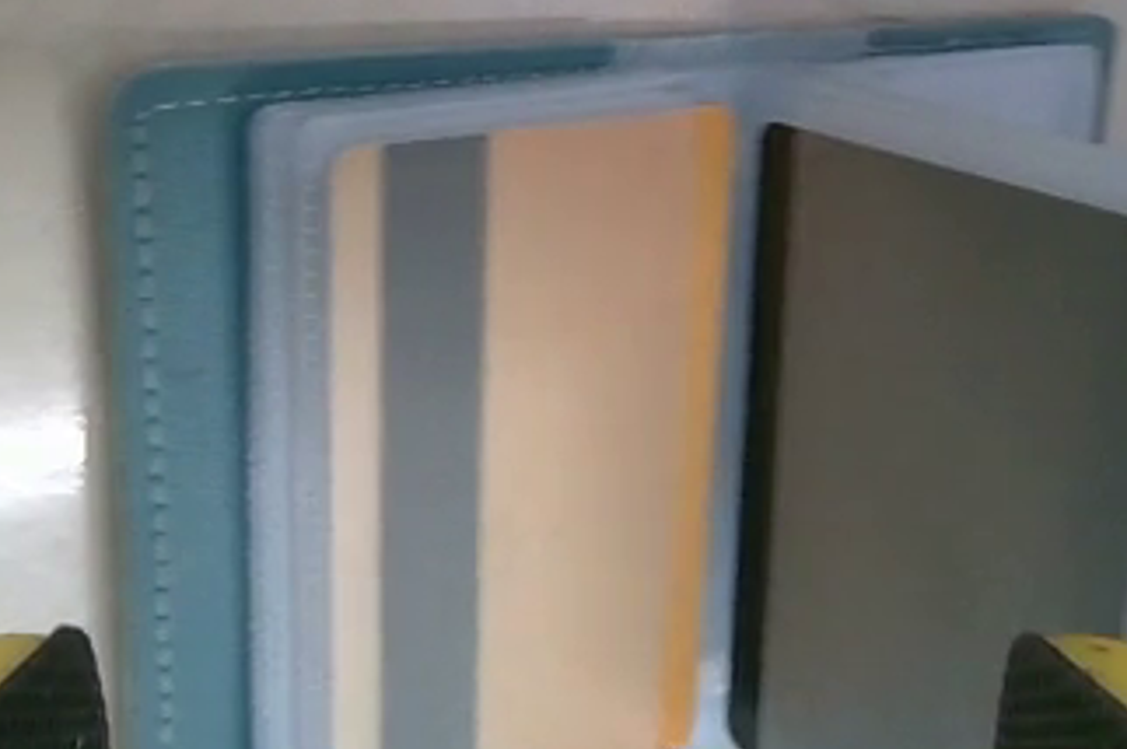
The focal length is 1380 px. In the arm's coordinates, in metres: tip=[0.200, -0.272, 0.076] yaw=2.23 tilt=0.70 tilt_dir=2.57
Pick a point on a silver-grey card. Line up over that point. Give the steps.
Silver-grey card: pixel (957, 516)
Where the gripper would land: (206, 453)
Offset right in the image ≈ 0.064 m
Offset up in the image ≈ -0.012 m
Image right, in the arm's axes = (cos(yaw), sin(yaw)) = (cos(2.23), sin(2.23)) = (-0.612, 0.790)
Image up, in the arm's axes = (-sin(yaw), cos(yaw)) = (-0.790, -0.612)
Move = offset right * image right + offset up * image up = 0.064 * (-0.612, 0.790) + (-0.012) * (-0.790, -0.612) = (-0.030, 0.058) m
Target = tip + move = (0.200, -0.272) + (-0.030, 0.058) = (0.170, -0.214) m
Length of the move = sqrt((-0.030)^2 + 0.058^2) = 0.065 m
Lined up to begin with (within 0.02 m)? 0.065 >= 0.02, so no
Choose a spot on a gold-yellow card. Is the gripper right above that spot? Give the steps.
Gold-yellow card: pixel (533, 505)
Where the gripper would land: (206, 453)
Offset right in the image ≈ 0.035 m
Offset up in the image ≈ -0.014 m
Image right, in the arm's axes = (cos(yaw), sin(yaw)) = (cos(2.23), sin(2.23)) = (-0.612, 0.790)
Image up, in the arm's axes = (-sin(yaw), cos(yaw)) = (-0.790, -0.612)
Move = offset right * image right + offset up * image up = 0.035 * (-0.612, 0.790) + (-0.014) * (-0.790, -0.612) = (-0.010, 0.036) m
Target = tip + move = (0.200, -0.272) + (-0.010, 0.036) = (0.190, -0.236) m
Length of the move = sqrt((-0.010)^2 + 0.036^2) = 0.037 m
Lined up (within 0.02 m)? 0.037 >= 0.02, so no
